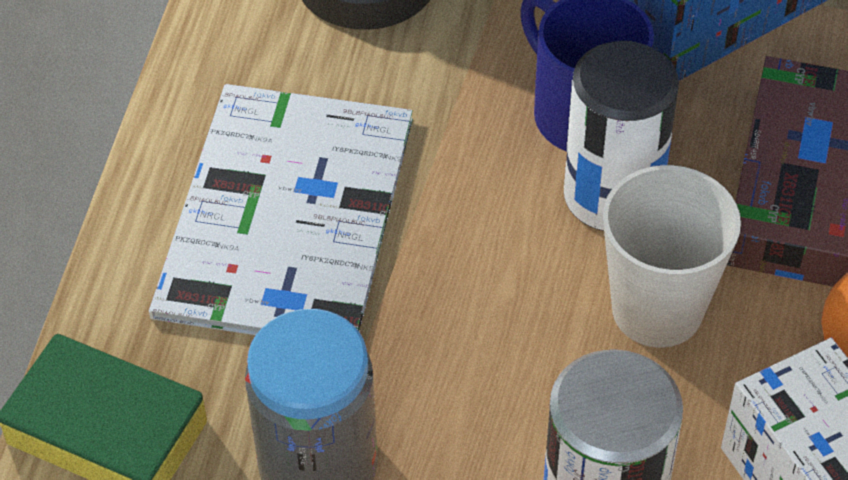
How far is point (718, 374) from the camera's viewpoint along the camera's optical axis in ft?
3.970

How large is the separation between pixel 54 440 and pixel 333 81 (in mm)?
352

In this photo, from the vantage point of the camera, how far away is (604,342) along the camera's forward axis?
1225 millimetres

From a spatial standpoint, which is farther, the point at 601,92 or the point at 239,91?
the point at 239,91

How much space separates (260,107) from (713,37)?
12.59 inches

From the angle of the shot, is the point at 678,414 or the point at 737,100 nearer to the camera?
the point at 678,414

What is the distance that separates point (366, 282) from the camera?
1.245 metres

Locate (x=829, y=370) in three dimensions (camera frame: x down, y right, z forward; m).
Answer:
(0.076, 0.237, 1.122)

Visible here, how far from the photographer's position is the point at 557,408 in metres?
1.068

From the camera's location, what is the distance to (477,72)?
1.365 meters

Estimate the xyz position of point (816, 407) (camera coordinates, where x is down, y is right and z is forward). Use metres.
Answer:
(0.096, 0.226, 1.107)

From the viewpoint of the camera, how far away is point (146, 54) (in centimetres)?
193.7

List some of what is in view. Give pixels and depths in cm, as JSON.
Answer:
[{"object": "jar", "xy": [312, 399], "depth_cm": 105.9}, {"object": "can", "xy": [616, 122], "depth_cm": 118.5}]

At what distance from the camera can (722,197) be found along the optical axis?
1.177 metres

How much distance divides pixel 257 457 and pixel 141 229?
21.8cm

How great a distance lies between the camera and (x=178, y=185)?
1307mm

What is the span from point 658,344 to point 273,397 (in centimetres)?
28.2

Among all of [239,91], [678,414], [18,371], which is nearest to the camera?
[678,414]
